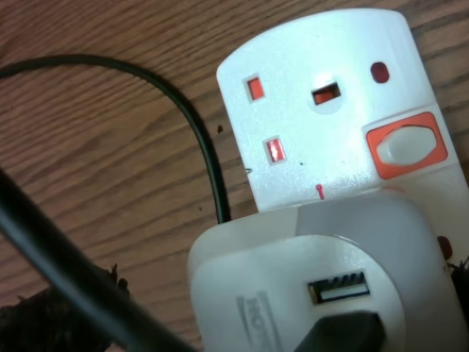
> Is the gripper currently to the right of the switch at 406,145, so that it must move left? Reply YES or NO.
NO
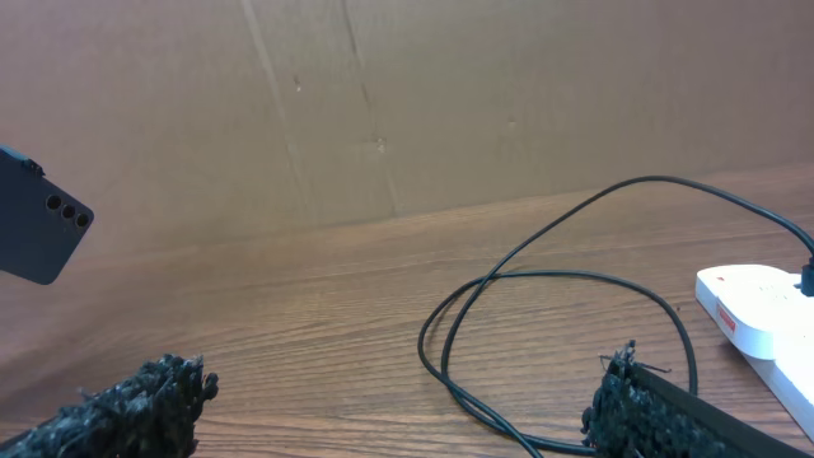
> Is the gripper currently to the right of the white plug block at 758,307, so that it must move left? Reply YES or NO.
NO
